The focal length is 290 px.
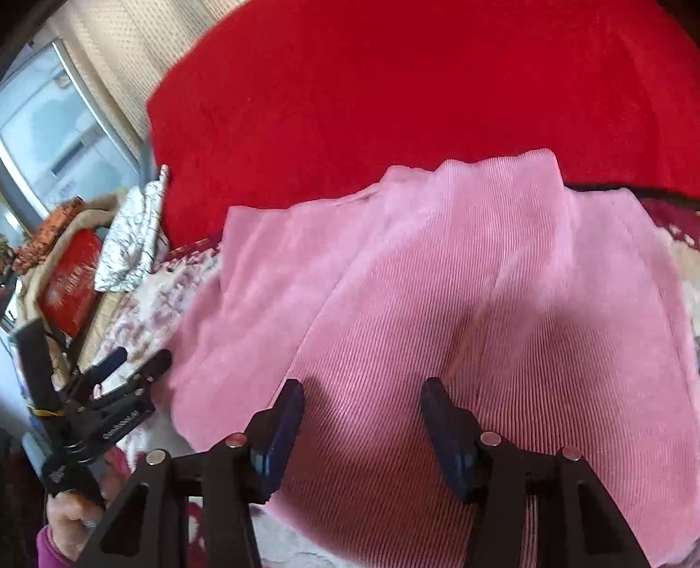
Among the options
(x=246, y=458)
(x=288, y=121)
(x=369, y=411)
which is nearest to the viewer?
(x=246, y=458)

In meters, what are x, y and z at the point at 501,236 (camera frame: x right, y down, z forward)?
(0.087, -0.029, 0.147)

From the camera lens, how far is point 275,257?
9.65 inches

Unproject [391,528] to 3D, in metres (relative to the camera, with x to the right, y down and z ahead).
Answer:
(0.015, 0.089, 0.074)

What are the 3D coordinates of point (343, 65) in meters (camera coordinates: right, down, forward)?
(-0.012, -0.309, 0.312)

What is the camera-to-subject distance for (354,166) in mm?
347

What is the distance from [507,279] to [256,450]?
0.135m

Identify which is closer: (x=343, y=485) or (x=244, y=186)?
(x=343, y=485)

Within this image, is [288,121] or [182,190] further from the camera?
[182,190]

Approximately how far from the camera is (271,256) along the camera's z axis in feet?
0.815

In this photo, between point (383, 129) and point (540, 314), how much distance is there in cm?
29.3

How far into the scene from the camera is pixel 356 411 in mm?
112

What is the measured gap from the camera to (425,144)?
0.294 m

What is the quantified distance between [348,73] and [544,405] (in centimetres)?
41.7

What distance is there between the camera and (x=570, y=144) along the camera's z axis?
0.205 meters

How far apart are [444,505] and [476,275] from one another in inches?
4.36

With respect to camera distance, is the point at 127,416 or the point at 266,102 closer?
the point at 127,416

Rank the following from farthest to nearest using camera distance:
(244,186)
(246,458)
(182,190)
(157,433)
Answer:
(182,190)
(244,186)
(157,433)
(246,458)

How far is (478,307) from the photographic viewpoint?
0.420 feet

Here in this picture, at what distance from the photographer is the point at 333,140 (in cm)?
35.2

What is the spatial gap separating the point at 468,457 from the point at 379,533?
5.0cm

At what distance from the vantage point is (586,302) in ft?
0.345
